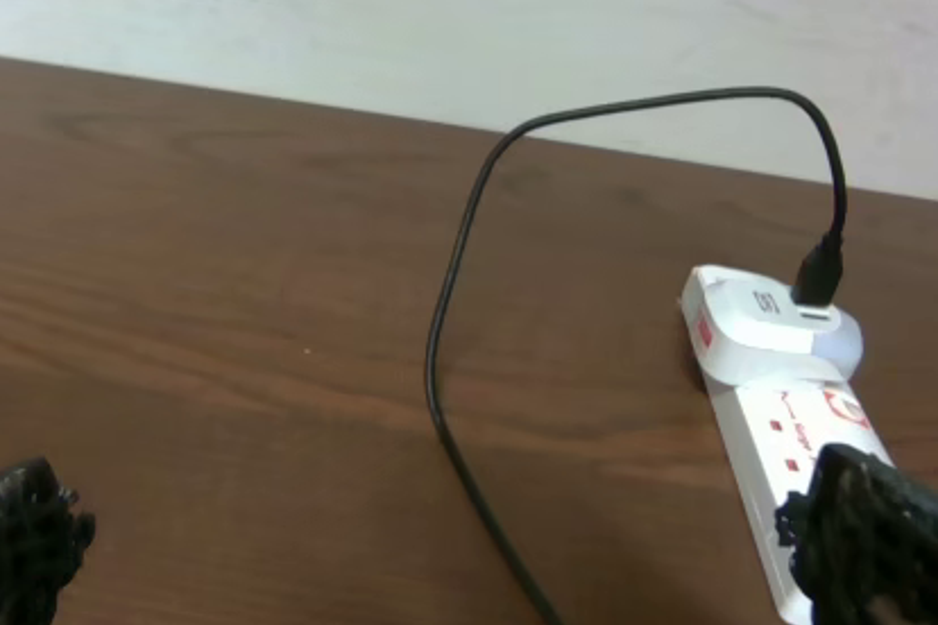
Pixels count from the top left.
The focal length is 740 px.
Is less or more of the socket at (789, 415) found on the photo's right half than on its left half?
more
To push the charger at (819, 272) toward the gripper, which side of it should your hand go on, left or right, as seen from the camera?
right
If the image is covered over from the top downward, is the socket at (789, 415) hidden before the charger at (819, 272)?
no
After mirroring the image top-to-bottom, on which side of the gripper, left or right, would the charger at (819, 272) sit?
right
